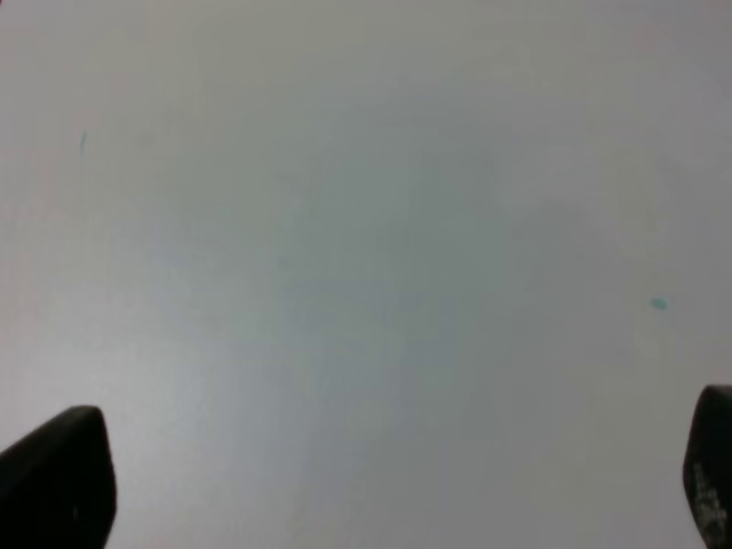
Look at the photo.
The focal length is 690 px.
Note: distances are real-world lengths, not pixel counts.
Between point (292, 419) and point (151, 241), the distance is 5.3 in.
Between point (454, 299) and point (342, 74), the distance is 6.5 in.
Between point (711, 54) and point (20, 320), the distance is 17.7 in.
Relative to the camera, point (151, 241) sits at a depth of 15.7 in.
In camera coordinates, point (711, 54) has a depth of 17.8 in.
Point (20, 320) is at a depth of 14.8 in.
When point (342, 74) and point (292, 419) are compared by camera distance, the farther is point (342, 74).
